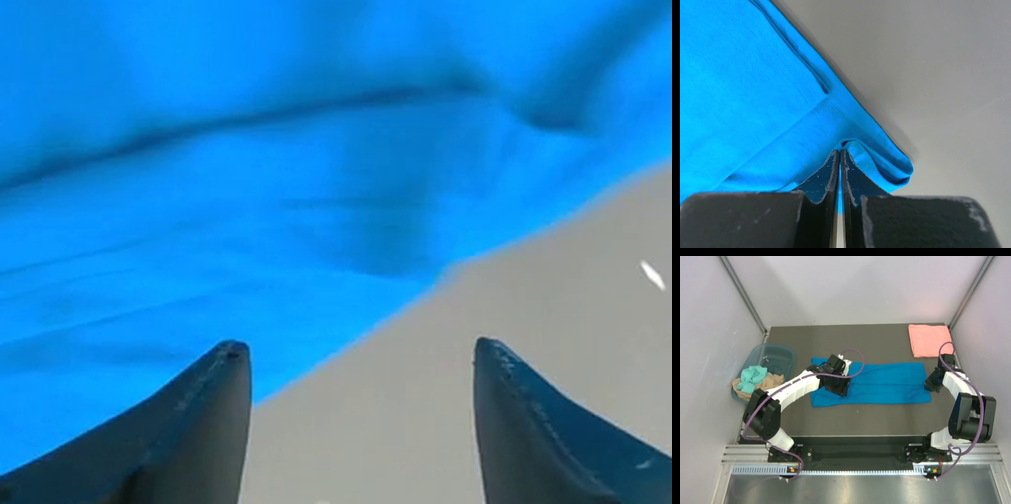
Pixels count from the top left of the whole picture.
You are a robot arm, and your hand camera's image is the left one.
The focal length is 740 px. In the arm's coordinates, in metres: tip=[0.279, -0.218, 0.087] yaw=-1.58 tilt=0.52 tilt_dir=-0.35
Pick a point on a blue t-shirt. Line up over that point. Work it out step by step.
Blue t-shirt: at (176, 57)
Where the gripper would land: (318, 245)
Error right in the image ≈ -0.033 m
Error up in the image ≈ 0.053 m
Image right, in the arm's axes = (cos(yaw), sin(yaw)) = (cos(-1.58), sin(-1.58)) = (-0.009, -1.000)
Image up, in the arm's axes = (-sin(yaw), cos(yaw)) = (1.000, -0.009)
Move = error right × image right + error up × image up = -0.033 × (-0.009, -1.000) + 0.053 × (1.000, -0.009) = (0.053, 0.033) m
Goal = tip + move = (0.279, -0.218) + (0.053, 0.033) = (0.332, -0.185) m
Length of the move = √(0.053² + 0.033²) = 0.062 m
Lined up before moving (within 0.02 m)? 0.062 ≥ 0.02, so no
